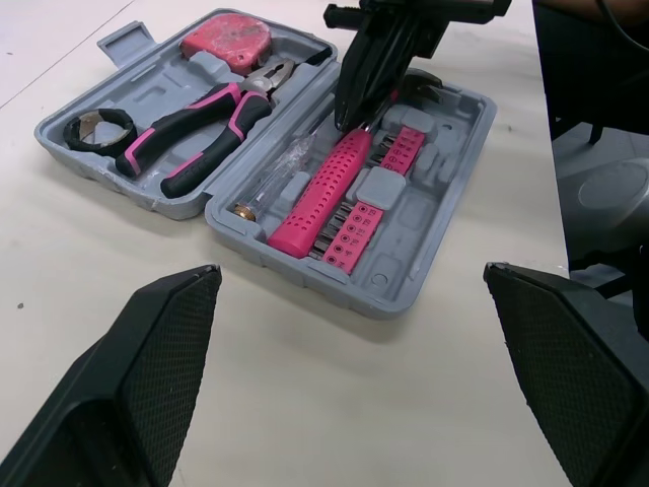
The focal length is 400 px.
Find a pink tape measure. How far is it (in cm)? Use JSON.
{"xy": [227, 36], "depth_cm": 31.0}
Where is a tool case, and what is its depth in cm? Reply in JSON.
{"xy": [435, 202], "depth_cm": 23.7}
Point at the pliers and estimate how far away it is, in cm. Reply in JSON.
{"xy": [219, 107], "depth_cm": 26.5}
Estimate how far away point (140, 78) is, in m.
0.284
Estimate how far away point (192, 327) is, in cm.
8.3
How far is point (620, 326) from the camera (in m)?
0.065
